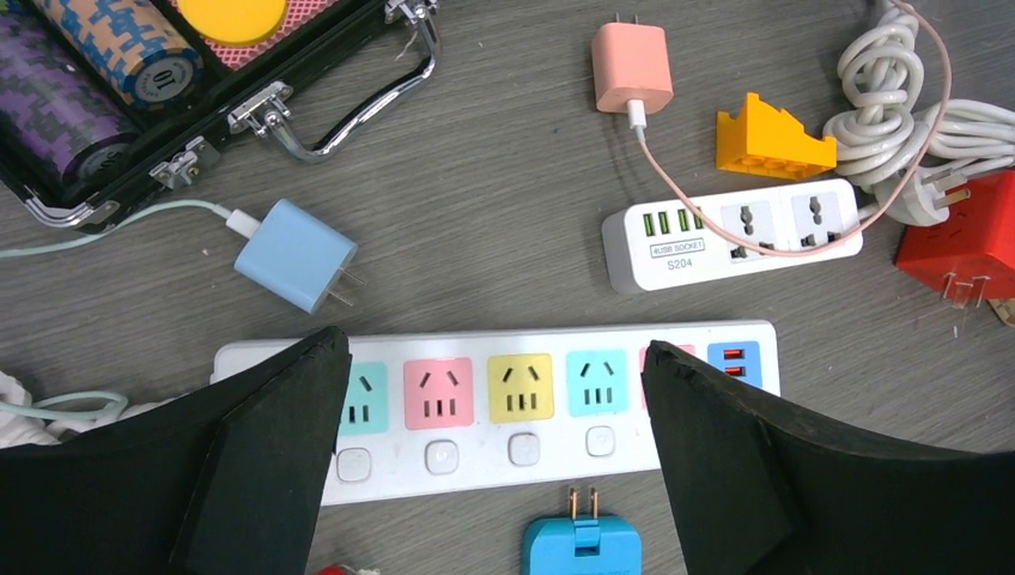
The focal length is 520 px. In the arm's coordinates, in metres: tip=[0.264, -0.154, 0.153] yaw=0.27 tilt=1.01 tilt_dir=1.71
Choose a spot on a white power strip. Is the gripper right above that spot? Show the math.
White power strip: at (484, 407)
Spot straight below the gripper: (451, 352)
Offset right in the image ≈ 0.016 m
Offset up in the image ≈ -0.027 m
Image right, in the arm's axes = (cos(yaw), sin(yaw)) = (cos(0.27), sin(0.27)) = (0.964, 0.267)
Image up, in the arm's axes = (-sin(yaw), cos(yaw)) = (-0.267, 0.964)
Move = offset right · image right + offset up · image up = 0.016 · (0.964, 0.267) + (-0.027) · (-0.267, 0.964) = (0.023, -0.022) m
New position = tip + move = (0.264, -0.154) + (0.023, -0.022) = (0.287, -0.176) m
Distance to move = √(0.023² + (-0.022)²) = 0.032 m
Lined up (within 0.02 m)? 0.032 ≥ 0.02, so no
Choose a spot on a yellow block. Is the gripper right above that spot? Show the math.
Yellow block: at (766, 146)
Spot straight below the gripper: (451, 352)
Offset right in the image ≈ 0.184 m
Offset up in the image ≈ 0.122 m
Image right, in the arm's axes = (cos(yaw), sin(yaw)) = (cos(0.27), sin(0.27)) = (0.964, 0.267)
Image up, in the arm's axes = (-sin(yaw), cos(yaw)) = (-0.267, 0.964)
Move = offset right · image right + offset up · image up = 0.184 · (0.964, 0.267) + 0.122 · (-0.267, 0.964) = (0.145, 0.167) m
New position = tip + move = (0.264, -0.154) + (0.145, 0.167) = (0.409, 0.013) m
Distance to move = √(0.145² + 0.167²) = 0.221 m
Lined up (within 0.02 m)? 0.221 ≥ 0.02, so no
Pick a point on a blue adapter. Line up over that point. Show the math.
Blue adapter: at (579, 544)
Spot straight below the gripper: (451, 352)
Offset right in the image ≈ 0.074 m
Offset up in the image ≈ -0.104 m
Image right, in the arm's axes = (cos(yaw), sin(yaw)) = (cos(0.27), sin(0.27)) = (0.964, 0.267)
Image up, in the arm's axes = (-sin(yaw), cos(yaw)) = (-0.267, 0.964)
Move = offset right · image right + offset up · image up = 0.074 · (0.964, 0.267) + (-0.104) · (-0.267, 0.964) = (0.099, -0.080) m
New position = tip + move = (0.264, -0.154) + (0.099, -0.080) = (0.363, -0.234) m
Distance to move = √(0.099² + (-0.080)²) = 0.127 m
Already lined up (within 0.02 m)? 0.127 ≥ 0.02, so no
